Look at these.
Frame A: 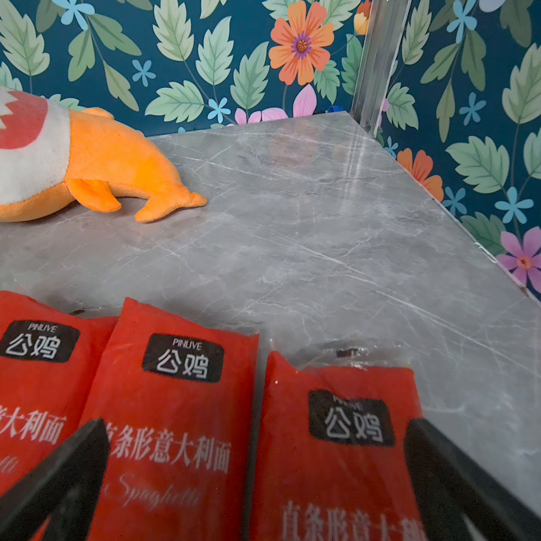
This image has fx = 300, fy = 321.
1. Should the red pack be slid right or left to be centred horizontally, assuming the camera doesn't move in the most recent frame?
right
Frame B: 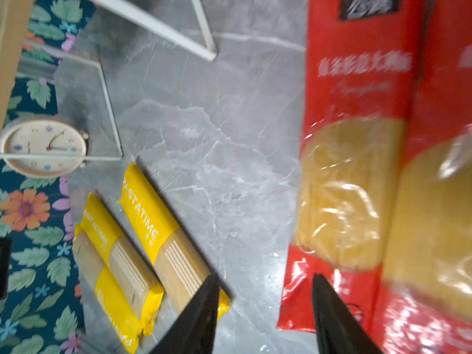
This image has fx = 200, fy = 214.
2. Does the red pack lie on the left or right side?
right
